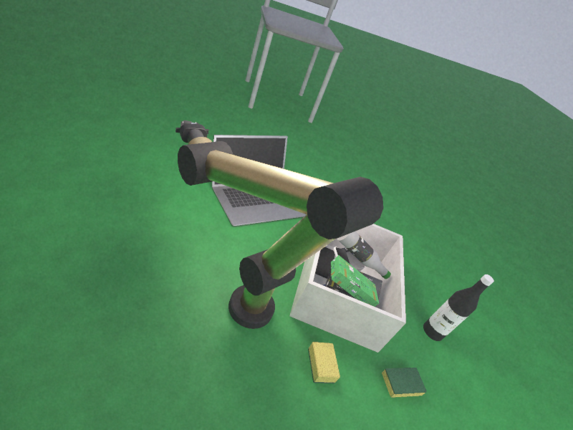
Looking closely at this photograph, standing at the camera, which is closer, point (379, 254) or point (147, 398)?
point (147, 398)

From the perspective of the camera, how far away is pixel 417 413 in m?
1.024

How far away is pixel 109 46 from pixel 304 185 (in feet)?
6.576

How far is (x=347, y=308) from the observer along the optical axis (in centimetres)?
105.2

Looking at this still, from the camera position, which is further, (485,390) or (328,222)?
(485,390)

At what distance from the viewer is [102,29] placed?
230.1 centimetres

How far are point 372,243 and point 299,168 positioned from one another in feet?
1.954

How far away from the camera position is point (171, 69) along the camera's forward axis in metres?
2.175

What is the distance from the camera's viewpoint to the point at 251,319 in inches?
40.96

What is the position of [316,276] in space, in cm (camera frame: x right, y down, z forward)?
(10.8, 21.8, 129.1)

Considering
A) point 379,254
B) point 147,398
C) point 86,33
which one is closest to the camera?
point 147,398

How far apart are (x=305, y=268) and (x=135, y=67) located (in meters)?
1.601

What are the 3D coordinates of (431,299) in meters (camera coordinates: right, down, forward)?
(0.556, 0.325, 1.392)

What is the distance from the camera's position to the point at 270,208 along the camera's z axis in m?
1.478

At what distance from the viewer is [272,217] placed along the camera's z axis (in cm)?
143.9

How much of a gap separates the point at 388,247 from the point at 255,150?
662mm

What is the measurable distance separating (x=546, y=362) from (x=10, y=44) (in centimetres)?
275.2

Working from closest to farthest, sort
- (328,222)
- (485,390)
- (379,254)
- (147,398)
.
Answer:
(328,222) < (147,398) < (485,390) < (379,254)

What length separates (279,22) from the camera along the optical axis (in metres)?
1.941

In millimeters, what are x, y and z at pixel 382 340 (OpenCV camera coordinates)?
(289, 377, 1096)

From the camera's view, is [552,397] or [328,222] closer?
[328,222]

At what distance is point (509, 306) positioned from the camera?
4.966 ft

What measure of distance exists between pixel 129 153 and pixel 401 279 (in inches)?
45.02
